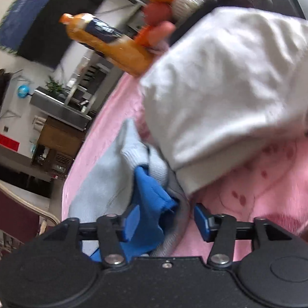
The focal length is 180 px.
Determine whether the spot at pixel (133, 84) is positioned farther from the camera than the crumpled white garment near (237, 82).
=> Yes
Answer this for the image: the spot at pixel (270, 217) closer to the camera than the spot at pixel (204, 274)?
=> No
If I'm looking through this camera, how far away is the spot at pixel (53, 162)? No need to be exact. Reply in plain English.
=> From the lens, the spot at pixel (53, 162) is about 233 centimetres away.
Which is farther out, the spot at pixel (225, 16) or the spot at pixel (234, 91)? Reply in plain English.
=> In terms of distance to the camera, between the spot at pixel (225, 16) and the spot at pixel (234, 91) the larger belongs to the spot at pixel (225, 16).
